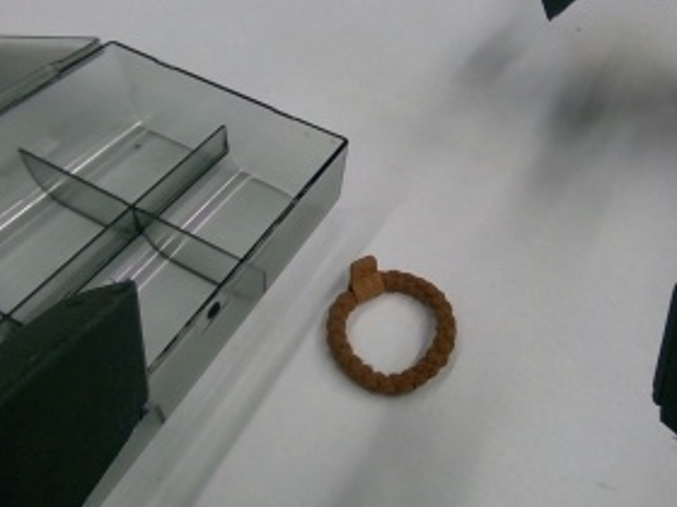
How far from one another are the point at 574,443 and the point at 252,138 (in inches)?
7.08

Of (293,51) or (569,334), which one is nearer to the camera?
(569,334)

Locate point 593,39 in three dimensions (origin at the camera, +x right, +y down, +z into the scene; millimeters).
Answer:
(183, -153, 373)

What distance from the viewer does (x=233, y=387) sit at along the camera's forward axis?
190 mm

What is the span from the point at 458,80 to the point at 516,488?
9.49 inches

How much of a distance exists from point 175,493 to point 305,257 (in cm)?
10.5

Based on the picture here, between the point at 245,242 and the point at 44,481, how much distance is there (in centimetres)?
17.1

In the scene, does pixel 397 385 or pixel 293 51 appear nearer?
pixel 397 385

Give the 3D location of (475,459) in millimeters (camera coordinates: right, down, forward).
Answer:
(48, 73, 180)

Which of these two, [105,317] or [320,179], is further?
[320,179]

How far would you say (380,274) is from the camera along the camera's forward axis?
0.219m

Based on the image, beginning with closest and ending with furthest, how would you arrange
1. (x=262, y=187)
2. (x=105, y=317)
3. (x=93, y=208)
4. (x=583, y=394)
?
(x=105, y=317) < (x=583, y=394) < (x=93, y=208) < (x=262, y=187)

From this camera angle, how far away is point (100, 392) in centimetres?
7.3

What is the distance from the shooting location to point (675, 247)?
0.253 metres

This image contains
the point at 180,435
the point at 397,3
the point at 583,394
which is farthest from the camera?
the point at 397,3

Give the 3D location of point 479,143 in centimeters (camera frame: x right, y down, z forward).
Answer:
(7.8, -6.0, 28.9)

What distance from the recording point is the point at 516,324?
21.7 centimetres

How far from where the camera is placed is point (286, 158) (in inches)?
9.24

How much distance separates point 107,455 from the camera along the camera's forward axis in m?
0.075

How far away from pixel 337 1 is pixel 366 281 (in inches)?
9.78

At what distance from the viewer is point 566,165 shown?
0.930ft

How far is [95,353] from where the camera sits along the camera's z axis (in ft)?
0.235
